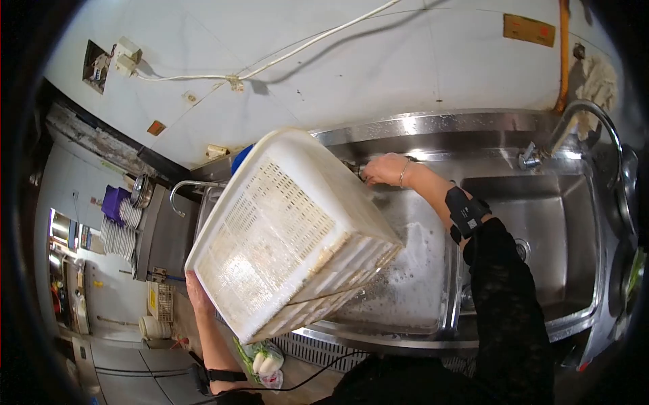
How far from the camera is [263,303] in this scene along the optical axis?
282 mm

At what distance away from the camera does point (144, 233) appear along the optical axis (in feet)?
2.36

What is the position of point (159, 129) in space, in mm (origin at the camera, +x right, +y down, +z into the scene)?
(-747, -305, 609)

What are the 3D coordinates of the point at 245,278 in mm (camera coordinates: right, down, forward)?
(-146, 127, 301)

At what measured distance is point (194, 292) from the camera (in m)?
0.36

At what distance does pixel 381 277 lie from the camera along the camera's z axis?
59.6 centimetres

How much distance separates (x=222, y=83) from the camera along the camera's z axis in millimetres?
438

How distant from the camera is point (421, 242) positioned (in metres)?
0.58

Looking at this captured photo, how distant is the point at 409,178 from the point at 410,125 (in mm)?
158

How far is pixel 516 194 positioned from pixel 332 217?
804 millimetres

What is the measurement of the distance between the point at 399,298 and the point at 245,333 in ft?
1.44

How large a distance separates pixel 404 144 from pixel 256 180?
1.587 ft

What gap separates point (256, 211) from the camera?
308 mm

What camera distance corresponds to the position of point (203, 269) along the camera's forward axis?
1.143ft

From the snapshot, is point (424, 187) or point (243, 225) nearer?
point (243, 225)

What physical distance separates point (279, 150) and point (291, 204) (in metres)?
0.09

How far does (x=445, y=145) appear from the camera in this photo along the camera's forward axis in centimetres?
61.8

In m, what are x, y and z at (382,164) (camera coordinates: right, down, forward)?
(0.100, -0.078, 0.433)

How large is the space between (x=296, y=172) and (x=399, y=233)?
17.27 inches
